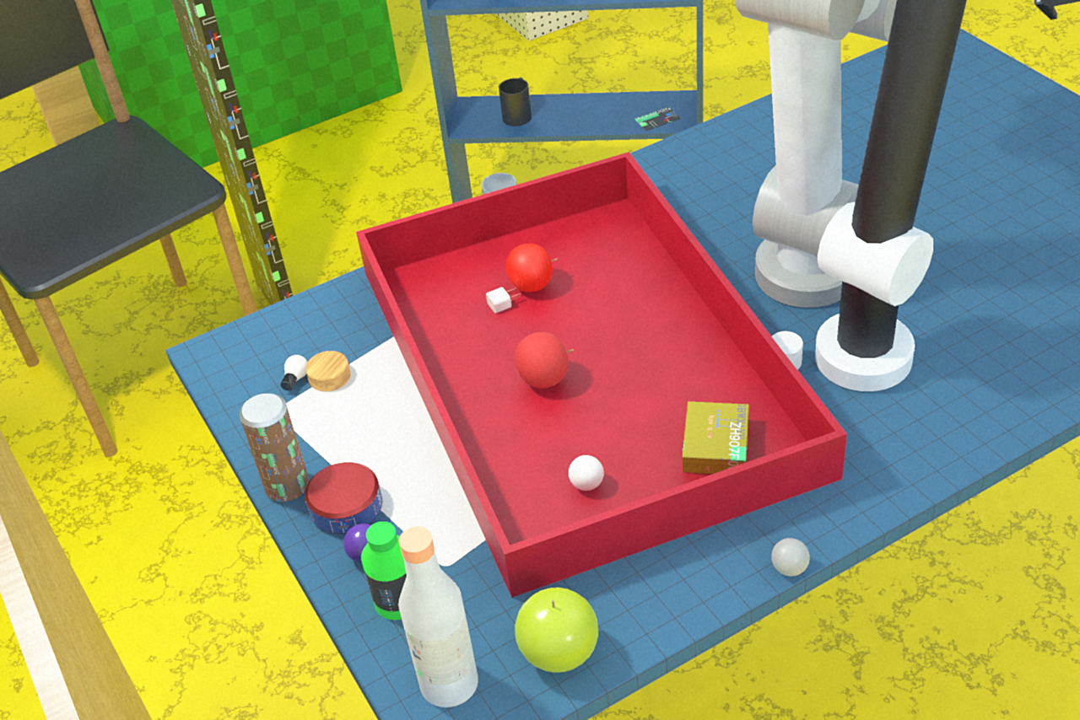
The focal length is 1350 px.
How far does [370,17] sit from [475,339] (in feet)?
6.568

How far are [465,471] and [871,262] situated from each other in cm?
50.8

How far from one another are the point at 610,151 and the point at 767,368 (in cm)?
188.0

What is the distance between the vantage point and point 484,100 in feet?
9.959

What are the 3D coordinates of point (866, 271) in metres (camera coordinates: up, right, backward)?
(0.099, 0.366, -1.508)

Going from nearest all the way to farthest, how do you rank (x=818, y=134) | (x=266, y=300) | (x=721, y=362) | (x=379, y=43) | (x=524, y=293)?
1. (x=818, y=134)
2. (x=721, y=362)
3. (x=524, y=293)
4. (x=266, y=300)
5. (x=379, y=43)

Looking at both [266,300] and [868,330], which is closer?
[868,330]

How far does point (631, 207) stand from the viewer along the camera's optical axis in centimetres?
191.7

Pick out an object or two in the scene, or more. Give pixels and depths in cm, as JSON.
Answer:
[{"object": "ball", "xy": [790, 556], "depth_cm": 140.9}]

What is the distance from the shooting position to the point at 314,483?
1541mm

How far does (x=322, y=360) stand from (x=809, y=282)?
62.8cm

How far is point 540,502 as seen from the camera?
1535 millimetres

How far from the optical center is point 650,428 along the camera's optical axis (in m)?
1.603

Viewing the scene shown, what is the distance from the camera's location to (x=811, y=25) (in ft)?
4.628

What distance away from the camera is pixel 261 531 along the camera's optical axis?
2.598 metres

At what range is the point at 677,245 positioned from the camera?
1.789 m

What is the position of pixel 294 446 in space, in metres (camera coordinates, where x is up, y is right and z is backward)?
(-0.098, -0.279, -1.528)

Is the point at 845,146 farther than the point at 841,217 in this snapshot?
Yes
